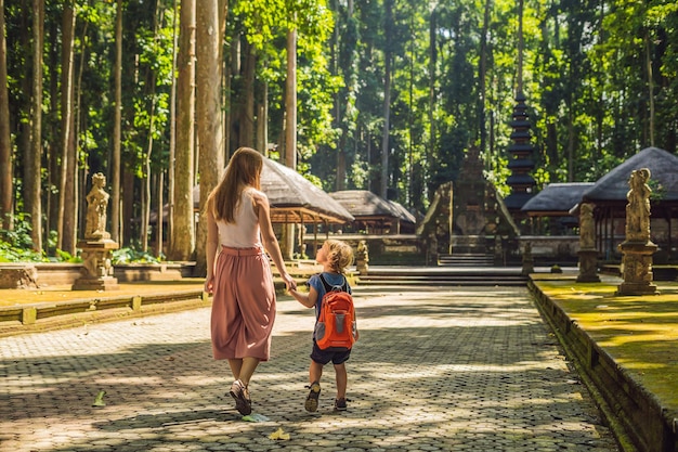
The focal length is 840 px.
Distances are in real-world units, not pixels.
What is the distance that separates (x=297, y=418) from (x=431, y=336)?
5922 millimetres

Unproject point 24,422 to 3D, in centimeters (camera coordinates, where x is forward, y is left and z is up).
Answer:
(510, 191, -119)

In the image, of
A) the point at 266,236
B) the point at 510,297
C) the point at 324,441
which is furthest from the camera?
the point at 510,297

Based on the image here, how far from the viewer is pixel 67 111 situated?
84.6ft

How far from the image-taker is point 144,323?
1264cm

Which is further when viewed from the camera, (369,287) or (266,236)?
(369,287)

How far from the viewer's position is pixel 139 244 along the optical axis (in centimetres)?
4572

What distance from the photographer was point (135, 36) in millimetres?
33188

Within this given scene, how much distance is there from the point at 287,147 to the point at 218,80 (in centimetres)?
1113

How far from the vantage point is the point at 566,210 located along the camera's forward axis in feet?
141

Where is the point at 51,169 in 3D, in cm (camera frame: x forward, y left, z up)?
(3303, 1129, 221)

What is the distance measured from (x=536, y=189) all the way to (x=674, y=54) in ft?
113

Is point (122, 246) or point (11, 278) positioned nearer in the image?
point (11, 278)

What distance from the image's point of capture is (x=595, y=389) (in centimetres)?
654

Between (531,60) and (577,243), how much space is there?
3191 cm

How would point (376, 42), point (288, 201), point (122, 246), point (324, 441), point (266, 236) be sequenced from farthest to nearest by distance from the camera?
point (376, 42) → point (122, 246) → point (288, 201) → point (266, 236) → point (324, 441)

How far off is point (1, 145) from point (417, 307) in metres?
12.4

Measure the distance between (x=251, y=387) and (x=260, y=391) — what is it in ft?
0.68

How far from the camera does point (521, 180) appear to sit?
57688mm

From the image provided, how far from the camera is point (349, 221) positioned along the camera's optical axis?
33.9 meters

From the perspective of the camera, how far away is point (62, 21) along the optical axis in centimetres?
2866

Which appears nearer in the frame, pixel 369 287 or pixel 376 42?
pixel 369 287

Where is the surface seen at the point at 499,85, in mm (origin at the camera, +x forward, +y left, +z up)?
(73062, -13971, 12231)
